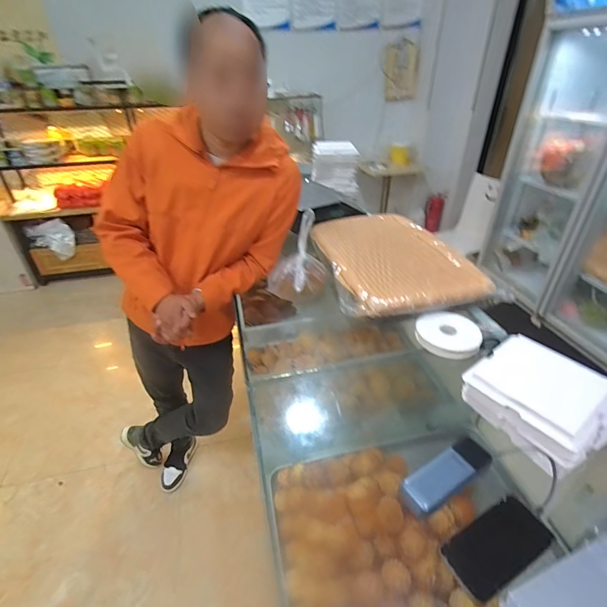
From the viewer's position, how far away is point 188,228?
93.3cm

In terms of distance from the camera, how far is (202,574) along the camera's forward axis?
4.347 feet

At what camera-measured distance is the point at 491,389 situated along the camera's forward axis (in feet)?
2.066

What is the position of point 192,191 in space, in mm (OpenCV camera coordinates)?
(-283, -286, 901)

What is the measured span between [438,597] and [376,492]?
0.213m

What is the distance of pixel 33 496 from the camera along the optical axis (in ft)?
5.124

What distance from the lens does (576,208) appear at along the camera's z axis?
1.649m

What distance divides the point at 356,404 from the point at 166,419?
0.898m

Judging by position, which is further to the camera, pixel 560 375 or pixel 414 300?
pixel 414 300

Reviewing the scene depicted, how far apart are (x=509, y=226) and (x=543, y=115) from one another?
0.622 m

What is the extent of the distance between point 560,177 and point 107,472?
273.0cm

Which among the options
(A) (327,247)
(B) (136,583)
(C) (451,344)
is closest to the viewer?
(C) (451,344)

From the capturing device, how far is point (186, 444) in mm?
1686

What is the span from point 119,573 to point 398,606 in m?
1.156

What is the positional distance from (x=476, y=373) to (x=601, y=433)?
210 mm

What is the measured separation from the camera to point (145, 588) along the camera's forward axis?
4.202 ft

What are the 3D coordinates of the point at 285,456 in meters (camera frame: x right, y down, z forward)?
(-0.052, 0.445, 1.030)

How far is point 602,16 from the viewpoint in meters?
1.492

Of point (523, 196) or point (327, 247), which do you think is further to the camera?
point (523, 196)

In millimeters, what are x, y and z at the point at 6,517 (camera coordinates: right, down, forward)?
(-1250, 899, 1487)

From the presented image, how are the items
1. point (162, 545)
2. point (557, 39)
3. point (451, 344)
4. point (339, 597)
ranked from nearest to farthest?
1. point (339, 597)
2. point (451, 344)
3. point (162, 545)
4. point (557, 39)

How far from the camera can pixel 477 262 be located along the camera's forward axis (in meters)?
2.445

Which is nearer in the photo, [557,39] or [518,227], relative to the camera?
[557,39]
